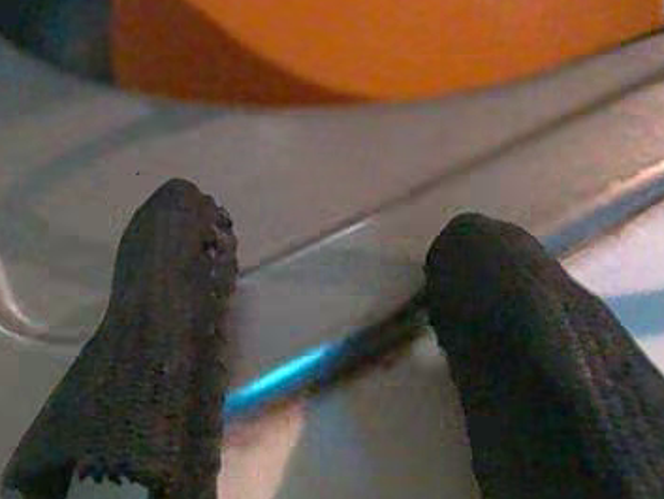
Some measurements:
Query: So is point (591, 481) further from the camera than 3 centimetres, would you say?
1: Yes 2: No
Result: 1
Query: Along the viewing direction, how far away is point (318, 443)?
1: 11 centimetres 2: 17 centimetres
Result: 1
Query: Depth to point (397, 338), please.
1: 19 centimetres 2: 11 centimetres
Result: 2
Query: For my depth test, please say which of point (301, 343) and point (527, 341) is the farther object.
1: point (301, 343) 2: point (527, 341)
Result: 1
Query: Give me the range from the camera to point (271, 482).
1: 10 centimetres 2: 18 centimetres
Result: 1
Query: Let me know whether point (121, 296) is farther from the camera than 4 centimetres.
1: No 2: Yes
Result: 2
